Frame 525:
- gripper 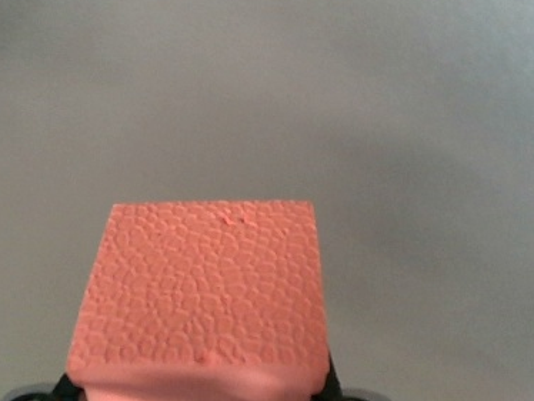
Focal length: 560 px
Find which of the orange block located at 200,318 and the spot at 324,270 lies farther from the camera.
The spot at 324,270 is more distant.
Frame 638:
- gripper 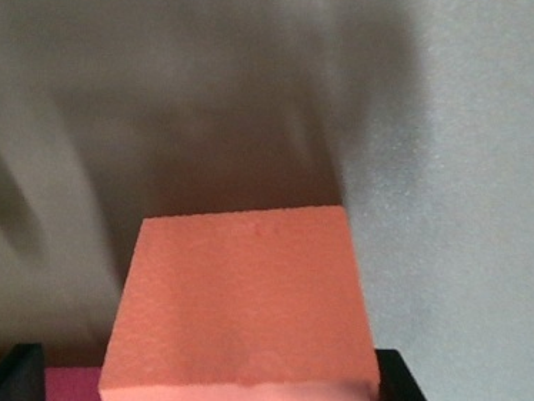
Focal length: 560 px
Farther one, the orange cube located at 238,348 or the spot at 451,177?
the spot at 451,177
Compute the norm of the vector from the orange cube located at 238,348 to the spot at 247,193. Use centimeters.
~4.8 cm
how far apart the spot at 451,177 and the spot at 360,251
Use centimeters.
Best guess: 3.5 cm.
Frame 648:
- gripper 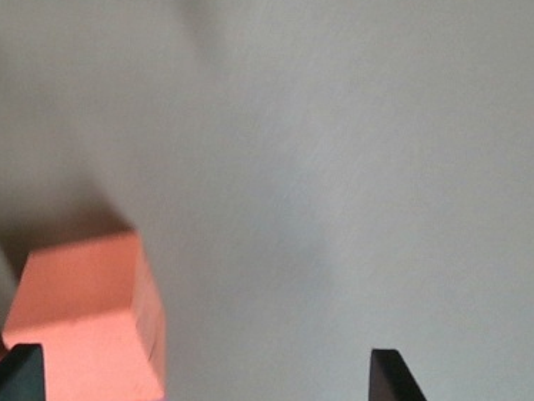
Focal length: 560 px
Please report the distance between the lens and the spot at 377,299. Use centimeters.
34.1 cm.
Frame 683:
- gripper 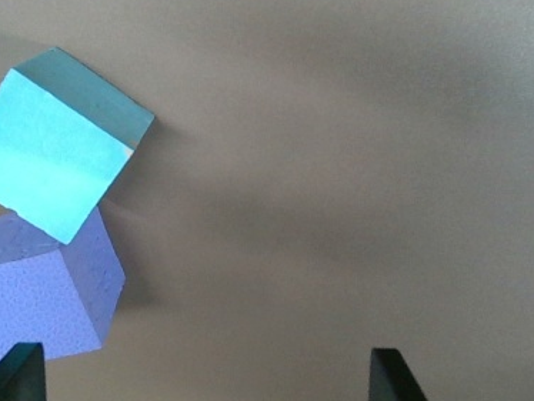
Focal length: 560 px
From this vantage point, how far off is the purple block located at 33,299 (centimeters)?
It's 26.5 cm away.
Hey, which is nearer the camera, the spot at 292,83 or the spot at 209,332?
The spot at 292,83 is nearer the lens.
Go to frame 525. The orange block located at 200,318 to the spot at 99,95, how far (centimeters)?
28.6 cm
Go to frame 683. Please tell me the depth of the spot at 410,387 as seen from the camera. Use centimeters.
Around 13.3 cm.
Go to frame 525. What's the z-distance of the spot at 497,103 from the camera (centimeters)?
The depth is 38.7 cm.
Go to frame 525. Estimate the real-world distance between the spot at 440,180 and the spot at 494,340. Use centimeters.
Close to 17.0 cm.
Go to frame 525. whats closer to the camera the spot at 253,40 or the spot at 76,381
The spot at 76,381 is nearer.
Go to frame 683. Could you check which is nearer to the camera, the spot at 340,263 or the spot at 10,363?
The spot at 10,363 is nearer.
